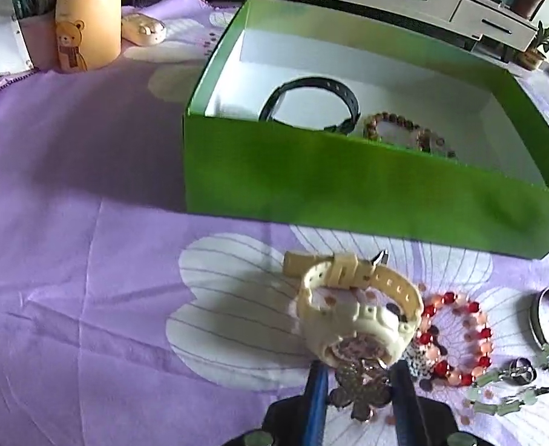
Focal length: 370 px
- cream watch (x, y): 352,316
- depth reading for the worktop at 55,256: 19.6 cm
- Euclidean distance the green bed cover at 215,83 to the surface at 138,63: not visible
- farther one between the surface at 45,294 and the surface at 514,20: the surface at 514,20
- depth reading for the green box at 358,183: 20.1 cm
- lens-to-surface at 164,37 distance: 37.3 cm
